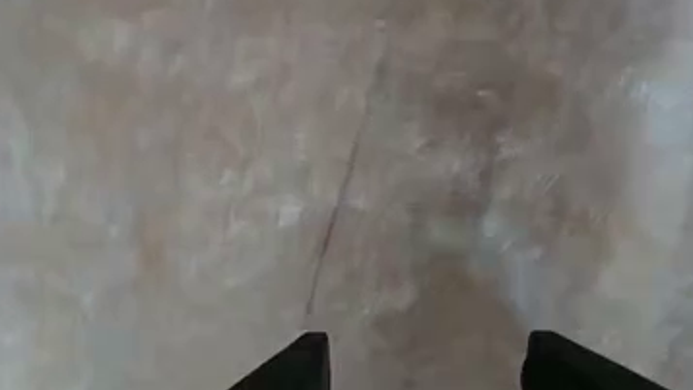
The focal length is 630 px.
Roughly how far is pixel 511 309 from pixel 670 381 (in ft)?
0.134

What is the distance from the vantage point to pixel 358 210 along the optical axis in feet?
0.487

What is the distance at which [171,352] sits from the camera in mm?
145

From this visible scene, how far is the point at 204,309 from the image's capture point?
5.75 inches

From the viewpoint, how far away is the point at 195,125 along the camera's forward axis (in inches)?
6.04

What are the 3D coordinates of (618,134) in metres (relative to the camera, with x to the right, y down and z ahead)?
(0.065, -0.014, 0.149)

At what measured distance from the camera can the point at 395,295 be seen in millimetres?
145

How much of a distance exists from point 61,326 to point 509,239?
0.107 metres

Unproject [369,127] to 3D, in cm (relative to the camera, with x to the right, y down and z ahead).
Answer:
(0.6, -1.6, 15.2)

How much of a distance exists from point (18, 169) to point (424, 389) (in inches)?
4.29

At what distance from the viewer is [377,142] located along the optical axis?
15.1 cm

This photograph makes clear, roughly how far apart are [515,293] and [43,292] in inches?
4.34

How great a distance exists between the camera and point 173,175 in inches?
5.97

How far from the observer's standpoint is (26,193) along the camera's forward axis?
15.3 centimetres

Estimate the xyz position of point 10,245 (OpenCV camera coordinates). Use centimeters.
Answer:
(-7.9, 1.2, 15.1)

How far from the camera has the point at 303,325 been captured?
0.475 ft

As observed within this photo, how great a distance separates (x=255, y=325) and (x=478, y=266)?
0.176 feet

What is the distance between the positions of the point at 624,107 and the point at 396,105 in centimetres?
5.5
